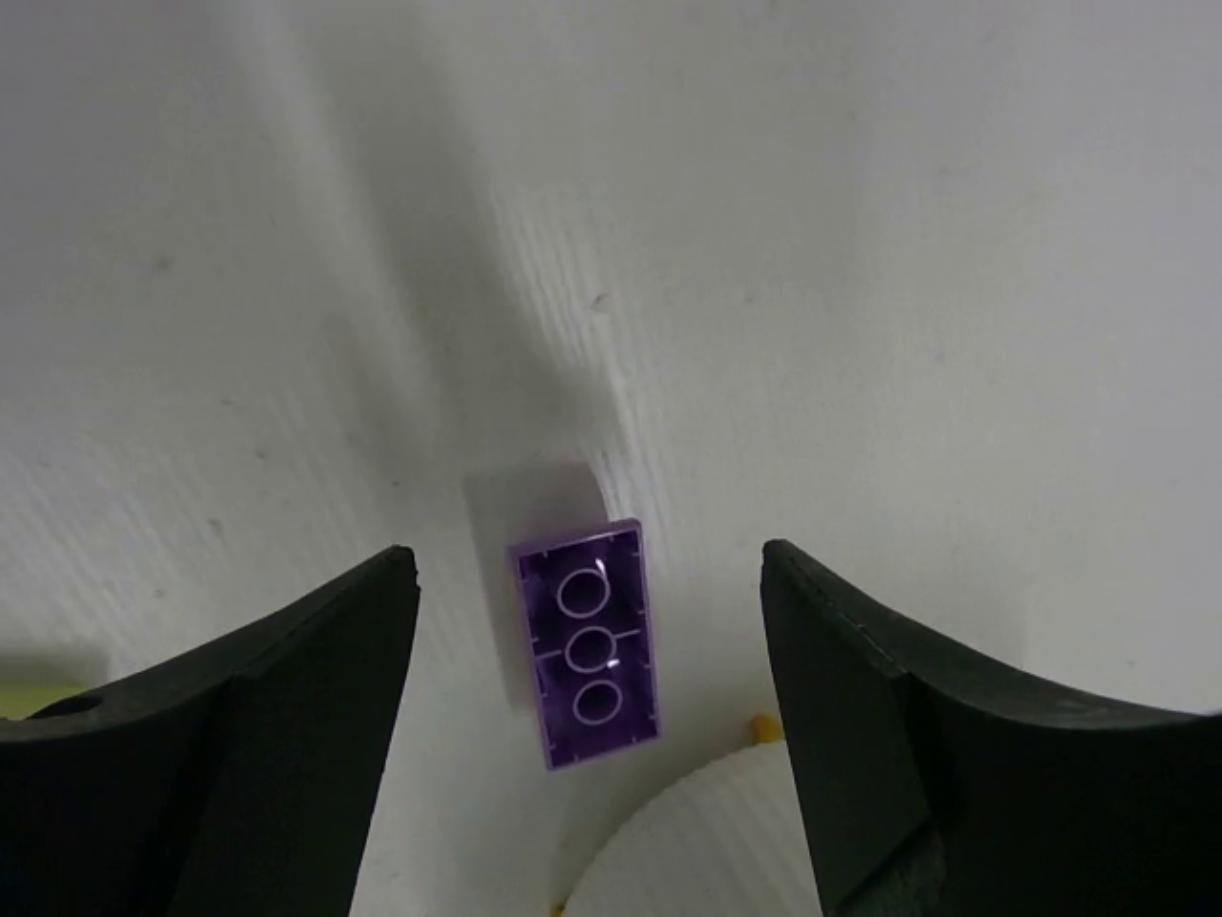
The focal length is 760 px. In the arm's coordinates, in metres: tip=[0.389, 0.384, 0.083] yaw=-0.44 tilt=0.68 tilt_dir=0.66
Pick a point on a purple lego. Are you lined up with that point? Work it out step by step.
Purple lego: at (579, 581)
Spot straight below the gripper: (525, 485)
Gap right in the picture ≈ 0.008 m
Gap up in the picture ≈ -0.021 m
Picture right, in the arm's axes = (cos(yaw), sin(yaw)) = (cos(-0.44), sin(-0.44)) = (0.905, -0.426)
Picture up, in the arm's axes = (-sin(yaw), cos(yaw)) = (0.426, 0.905)
Move = gap right × picture right + gap up × picture up = 0.008 × (0.905, -0.426) + (-0.021) × (0.426, 0.905) = (-0.002, -0.022) m
Target = tip + move = (0.389, 0.384) + (-0.002, -0.022) = (0.387, 0.362) m
Distance to move = √((-0.002)² + (-0.022)²) = 0.022 m
Lined up (within 0.02 m)? 0.022 ≥ 0.02, so no
